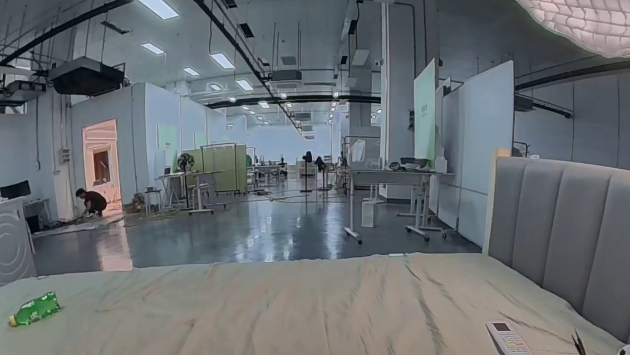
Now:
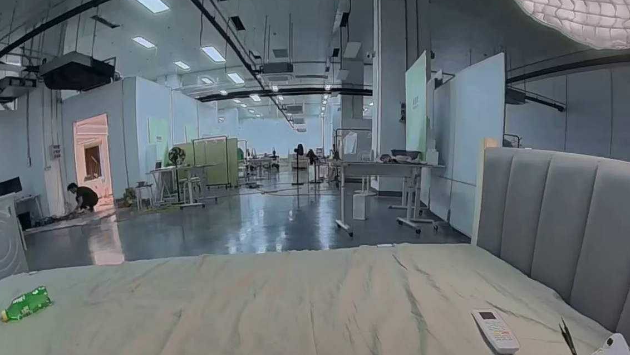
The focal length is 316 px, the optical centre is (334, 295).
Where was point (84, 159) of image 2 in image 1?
[93, 164]
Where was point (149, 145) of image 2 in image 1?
[158, 150]
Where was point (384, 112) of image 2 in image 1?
[393, 119]
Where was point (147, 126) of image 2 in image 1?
[156, 132]
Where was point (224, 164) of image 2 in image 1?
[233, 171]
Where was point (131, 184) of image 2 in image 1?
[140, 190]
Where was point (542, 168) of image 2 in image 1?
[555, 179]
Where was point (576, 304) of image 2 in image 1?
[588, 314]
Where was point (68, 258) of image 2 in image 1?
[77, 262]
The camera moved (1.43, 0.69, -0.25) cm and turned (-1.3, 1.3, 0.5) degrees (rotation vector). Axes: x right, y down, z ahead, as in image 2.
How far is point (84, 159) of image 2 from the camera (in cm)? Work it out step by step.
In image 1: (93, 164)
Lens distortion: too large to triangulate
Depth by eye: about 530.7 cm
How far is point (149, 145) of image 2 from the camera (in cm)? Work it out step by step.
In image 1: (158, 150)
Lens distortion: too large to triangulate
Depth by eye: about 562.3 cm
